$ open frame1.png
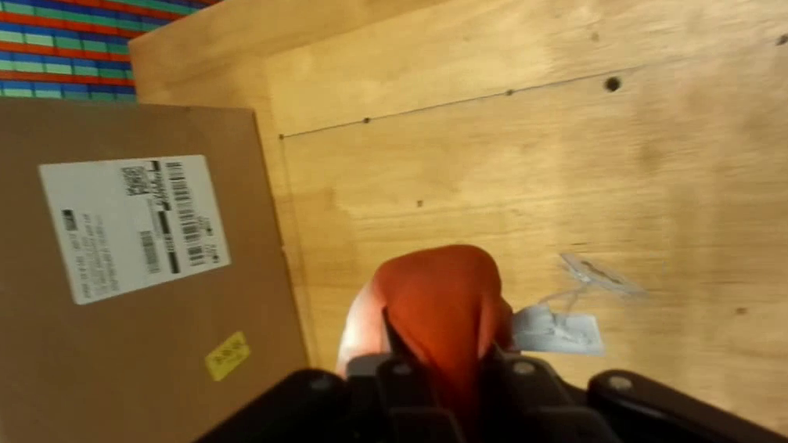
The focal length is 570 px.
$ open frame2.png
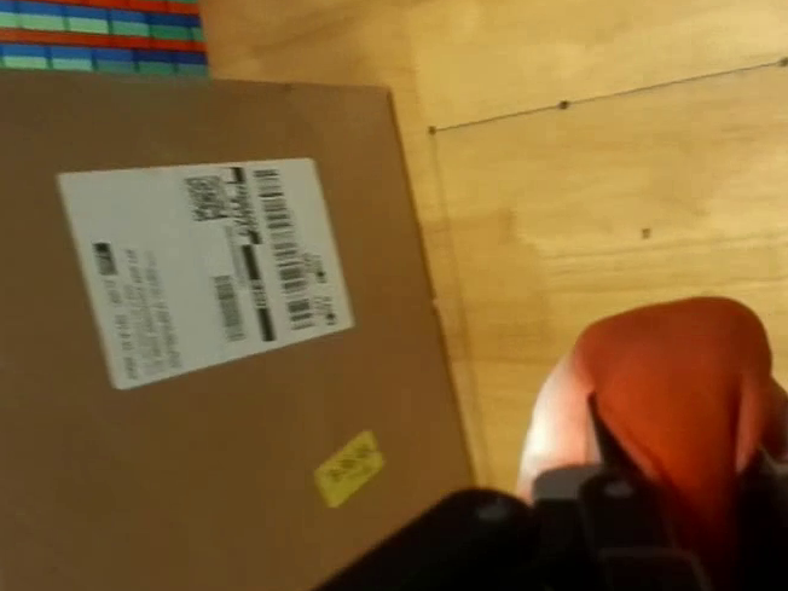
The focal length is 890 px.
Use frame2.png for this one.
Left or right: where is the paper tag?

Left

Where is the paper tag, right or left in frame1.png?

Left

